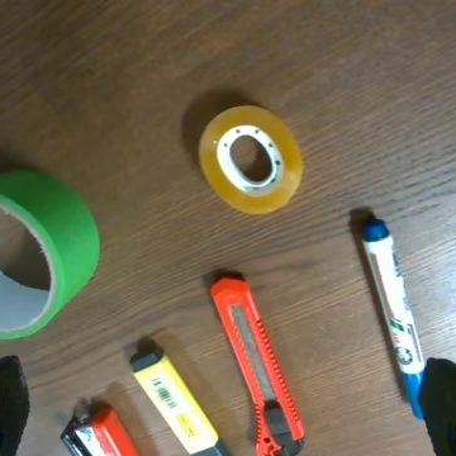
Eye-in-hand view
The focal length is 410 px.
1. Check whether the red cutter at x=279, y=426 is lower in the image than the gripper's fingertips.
yes
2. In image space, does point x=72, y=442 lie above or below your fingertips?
below
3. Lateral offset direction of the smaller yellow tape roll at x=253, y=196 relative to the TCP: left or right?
right
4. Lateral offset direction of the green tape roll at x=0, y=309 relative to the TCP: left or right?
left
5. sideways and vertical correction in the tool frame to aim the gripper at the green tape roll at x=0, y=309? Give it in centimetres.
left: 13.9; down: 7.9
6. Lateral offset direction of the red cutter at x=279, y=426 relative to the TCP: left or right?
right
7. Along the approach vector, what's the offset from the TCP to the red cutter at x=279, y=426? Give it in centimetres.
12.6
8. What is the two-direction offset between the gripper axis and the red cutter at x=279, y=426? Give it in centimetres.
right: 3.5; down: 16.8
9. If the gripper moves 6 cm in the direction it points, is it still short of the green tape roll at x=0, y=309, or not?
yes
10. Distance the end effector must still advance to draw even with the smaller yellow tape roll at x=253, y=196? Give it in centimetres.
14.0
